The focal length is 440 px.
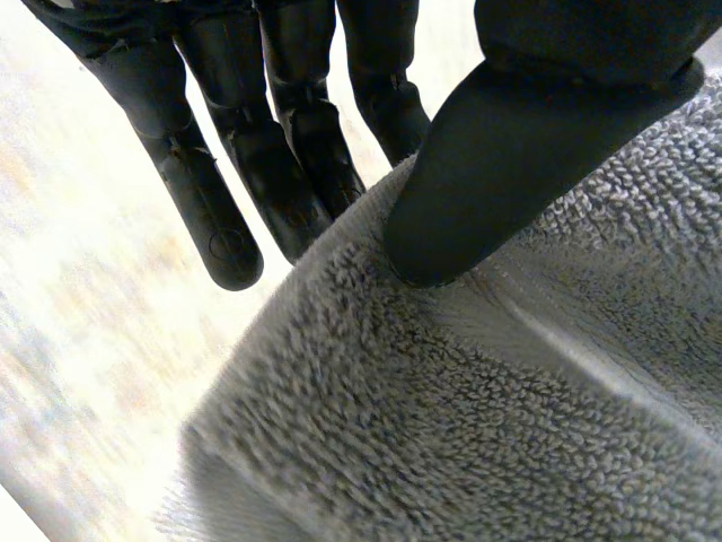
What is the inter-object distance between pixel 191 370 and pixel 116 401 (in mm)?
100

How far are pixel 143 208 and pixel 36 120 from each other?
0.17 metres

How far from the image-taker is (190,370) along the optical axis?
617 mm

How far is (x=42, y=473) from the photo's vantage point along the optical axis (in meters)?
0.56

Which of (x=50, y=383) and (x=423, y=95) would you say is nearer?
(x=50, y=383)

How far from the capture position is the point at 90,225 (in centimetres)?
58.4

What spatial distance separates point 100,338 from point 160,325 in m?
0.07

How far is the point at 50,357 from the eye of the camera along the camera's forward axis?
568mm

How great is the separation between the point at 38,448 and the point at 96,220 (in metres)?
0.30

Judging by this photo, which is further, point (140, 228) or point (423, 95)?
point (423, 95)

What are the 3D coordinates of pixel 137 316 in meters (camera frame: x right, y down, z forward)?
(-0.306, 0.057, 0.600)

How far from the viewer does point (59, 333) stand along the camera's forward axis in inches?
22.50

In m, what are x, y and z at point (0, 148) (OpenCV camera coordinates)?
(-0.454, -0.159, 0.551)

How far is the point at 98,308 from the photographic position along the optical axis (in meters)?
0.59

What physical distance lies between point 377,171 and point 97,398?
0.53 metres

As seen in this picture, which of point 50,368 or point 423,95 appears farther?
point 423,95

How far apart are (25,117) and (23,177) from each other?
7.6 centimetres

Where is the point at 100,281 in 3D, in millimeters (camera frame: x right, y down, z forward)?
(-349, 9, 587)

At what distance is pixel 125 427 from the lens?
591mm

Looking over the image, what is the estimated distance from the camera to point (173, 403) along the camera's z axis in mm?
609

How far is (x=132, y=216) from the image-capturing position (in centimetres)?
59.9
